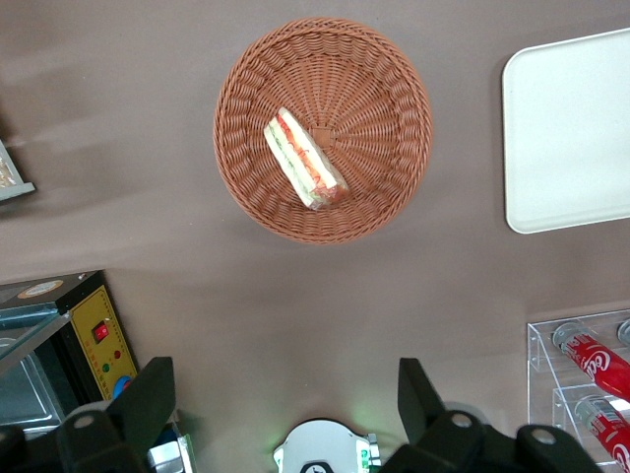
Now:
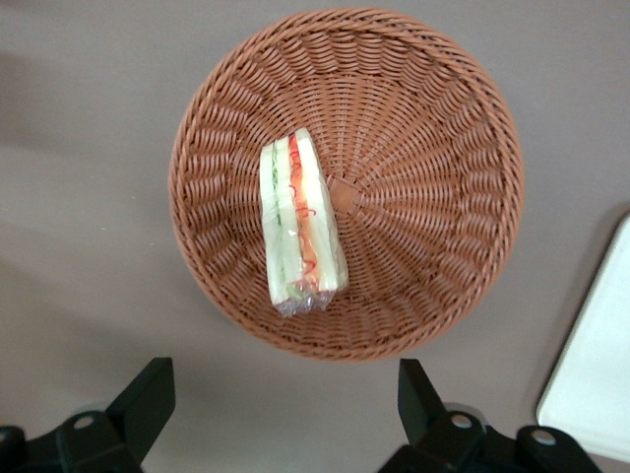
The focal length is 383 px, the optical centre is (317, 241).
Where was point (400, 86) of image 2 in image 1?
[326, 55]
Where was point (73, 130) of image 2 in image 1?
[149, 172]
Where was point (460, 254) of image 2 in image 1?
[407, 140]
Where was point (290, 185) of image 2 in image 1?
[289, 142]
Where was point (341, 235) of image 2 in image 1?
[331, 160]
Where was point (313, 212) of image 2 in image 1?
[307, 151]
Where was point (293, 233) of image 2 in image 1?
[301, 166]
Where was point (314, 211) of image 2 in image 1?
[307, 150]
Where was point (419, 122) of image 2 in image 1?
[348, 71]
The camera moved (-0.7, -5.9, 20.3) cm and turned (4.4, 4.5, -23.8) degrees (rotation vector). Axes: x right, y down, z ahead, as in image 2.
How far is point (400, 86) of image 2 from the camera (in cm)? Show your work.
Match in image 1: (326, 55)
Lens distortion: small
With the camera's turn undone = (326, 55) rotated by (-4.4, -4.5, 23.8) degrees = (363, 103)
Disparity in x = 363 - 400 = -37 px
Pixels from centre = 363 - 317 = 46 px
Depth = (focal length × move right - pixels from centre × move ahead) / disparity = (383 × (-0.7) - 46 × 20.3) / (-37) = (-268.1 - 933.8) / (-37) = -1201.9 / (-37) = 32.5 cm
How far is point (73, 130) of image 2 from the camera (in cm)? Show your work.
Match in image 1: (149, 172)
Lens distortion: small
With the camera's turn undone = (149, 172) rotated by (-4.4, -4.5, 23.8) degrees = (154, 130)
Disparity in x = 154 - 73 = 81 px
Pixels from centre = 154 - 317 = -163 px
Depth = (focal length × move right - pixels from centre × move ahead) / disparity = (383 × (-0.7) - (-163) × 20.3) / 81 = (-268.1 - (-3308.9)) / 81 = 3040.8 / 81 = 37.5 cm
